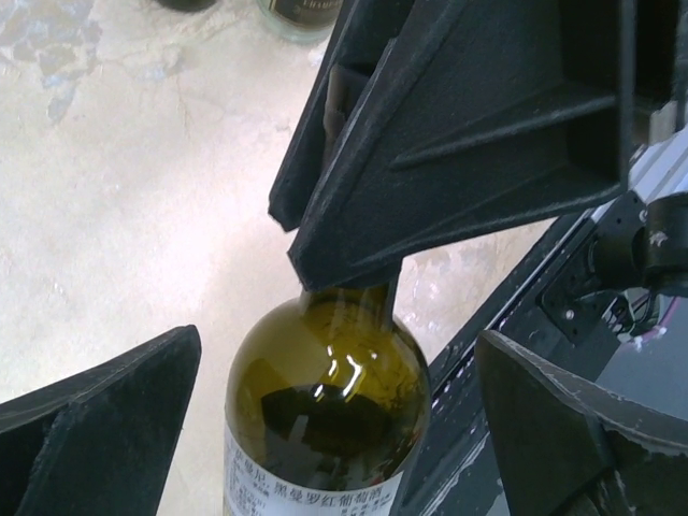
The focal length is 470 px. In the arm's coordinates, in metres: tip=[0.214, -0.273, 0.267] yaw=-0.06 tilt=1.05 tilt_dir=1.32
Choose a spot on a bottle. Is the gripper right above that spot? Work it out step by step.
Bottle: pixel (326, 409)
Spot straight below the gripper: (336, 336)
Offset right in the picture ≈ -0.005 m
Offset up in the picture ≈ -0.021 m
Picture right, in the arm's axes = (cos(yaw), sin(yaw)) = (cos(-0.06), sin(-0.06)) = (0.998, -0.060)
Picture up, in the arm's axes = (-sin(yaw), cos(yaw)) = (0.060, 0.998)
Move = offset right × picture right + offset up × picture up = -0.005 × (0.998, -0.060) + (-0.021) × (0.060, 0.998) = (-0.006, -0.021) m
Target = tip + move = (0.214, -0.273) + (-0.006, -0.021) = (0.208, -0.294) m
Length of the move = √((-0.006)² + (-0.021)²) = 0.022 m
Lined up (within 0.02 m)? 0.022 ≥ 0.02, so no
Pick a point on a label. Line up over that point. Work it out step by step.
Label: pixel (260, 495)
Spot straight below the gripper: (336, 336)
Offset right in the picture ≈ -0.020 m
Offset up in the picture ≈ -0.050 m
Picture right, in the arm's axes = (cos(yaw), sin(yaw)) = (cos(-0.06), sin(-0.06)) = (0.998, -0.060)
Picture up, in the arm's axes = (-sin(yaw), cos(yaw)) = (0.060, 0.998)
Move = offset right × picture right + offset up × picture up = -0.020 × (0.998, -0.060) + (-0.050) × (0.060, 0.998) = (-0.023, -0.049) m
Target = tip + move = (0.214, -0.273) + (-0.023, -0.049) = (0.191, -0.322) m
Length of the move = √((-0.023)² + (-0.049)²) = 0.054 m
Already lined up (within 0.02 m)? 0.054 ≥ 0.02, so no
